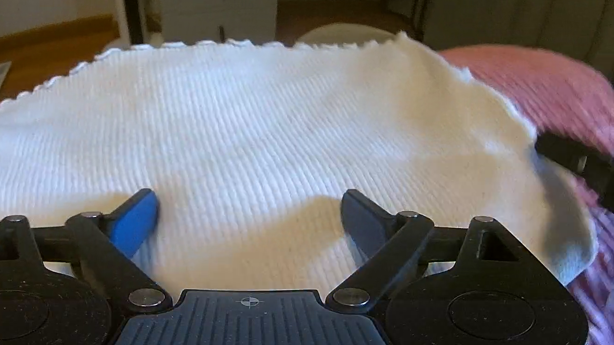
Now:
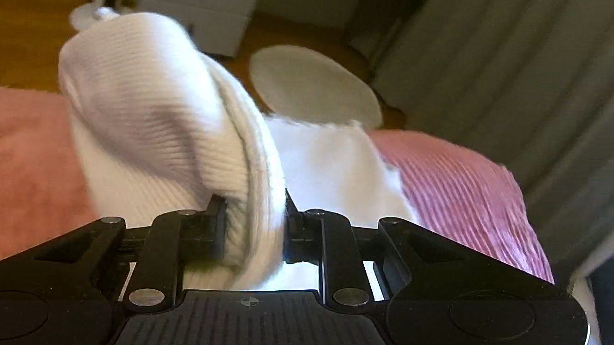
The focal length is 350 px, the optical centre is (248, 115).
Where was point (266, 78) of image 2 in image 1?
hidden
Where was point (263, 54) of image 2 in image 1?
[307, 37]
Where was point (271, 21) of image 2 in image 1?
[304, 7]
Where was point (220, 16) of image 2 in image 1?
[247, 11]
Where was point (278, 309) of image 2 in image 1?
on the gripper
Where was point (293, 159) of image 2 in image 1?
[333, 82]
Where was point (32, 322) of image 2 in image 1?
on the gripper
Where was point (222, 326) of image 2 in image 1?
on the gripper
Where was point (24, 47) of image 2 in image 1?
hidden
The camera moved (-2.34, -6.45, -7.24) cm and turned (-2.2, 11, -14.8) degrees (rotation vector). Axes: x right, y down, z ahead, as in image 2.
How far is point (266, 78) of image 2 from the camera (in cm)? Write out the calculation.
In image 1: hidden, so can't triangulate
Depth by eye ≈ 135.3 cm
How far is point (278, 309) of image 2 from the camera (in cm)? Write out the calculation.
In image 1: it moves with the camera, so can't triangulate
Depth by eye ≈ 6.0 cm
